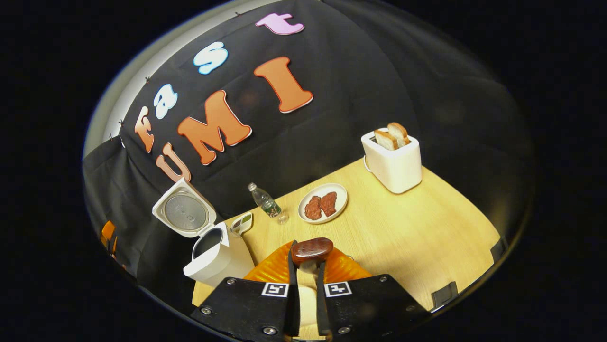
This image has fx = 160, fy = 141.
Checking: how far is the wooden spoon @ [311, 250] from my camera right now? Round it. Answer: Around 4 inches.
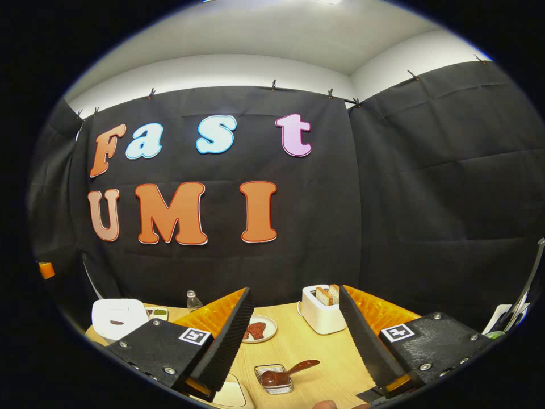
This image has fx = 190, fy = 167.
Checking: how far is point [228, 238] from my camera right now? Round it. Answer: Around 31 inches.
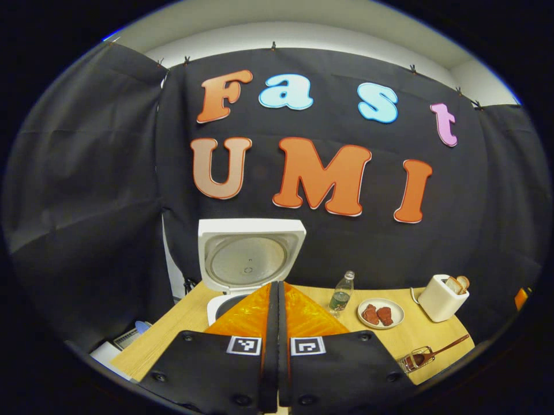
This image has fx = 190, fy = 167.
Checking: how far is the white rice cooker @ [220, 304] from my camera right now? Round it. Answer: Around 15 inches.
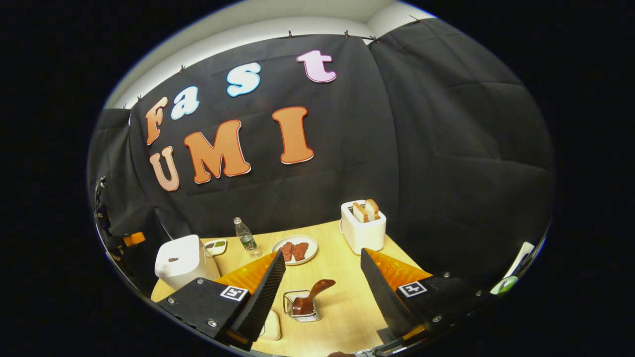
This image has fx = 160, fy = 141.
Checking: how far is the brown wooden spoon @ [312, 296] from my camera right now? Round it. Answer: Around 11 inches.
